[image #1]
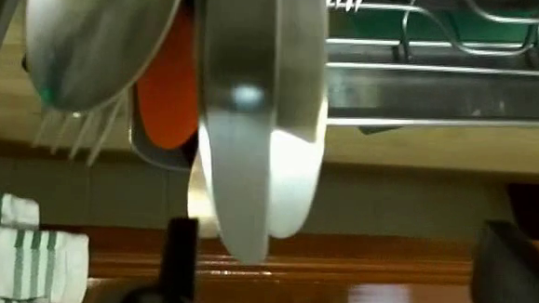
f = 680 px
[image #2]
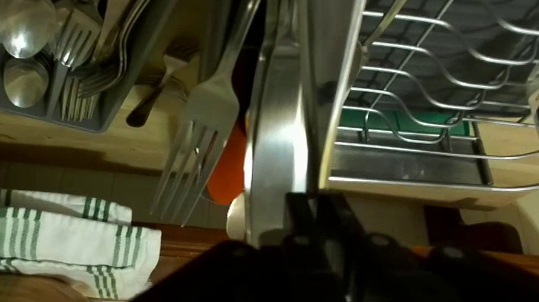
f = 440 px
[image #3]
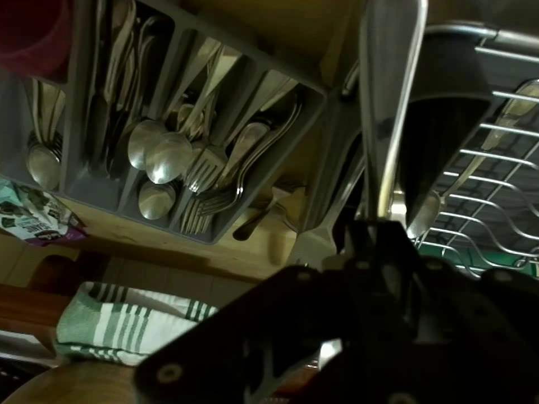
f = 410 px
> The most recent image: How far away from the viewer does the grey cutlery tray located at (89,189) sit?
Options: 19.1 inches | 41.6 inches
19.1 inches
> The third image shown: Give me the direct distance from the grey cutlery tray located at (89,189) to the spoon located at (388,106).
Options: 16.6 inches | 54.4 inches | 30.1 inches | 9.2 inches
16.6 inches
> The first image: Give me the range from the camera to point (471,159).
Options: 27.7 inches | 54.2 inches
27.7 inches
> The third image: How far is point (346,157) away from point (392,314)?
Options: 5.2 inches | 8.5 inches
5.2 inches
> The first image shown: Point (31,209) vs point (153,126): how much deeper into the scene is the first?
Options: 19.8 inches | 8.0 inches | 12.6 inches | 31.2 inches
8.0 inches
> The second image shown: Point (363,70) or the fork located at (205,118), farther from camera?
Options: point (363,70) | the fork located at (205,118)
point (363,70)
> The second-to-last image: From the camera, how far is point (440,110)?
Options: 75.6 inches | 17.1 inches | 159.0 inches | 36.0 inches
17.1 inches
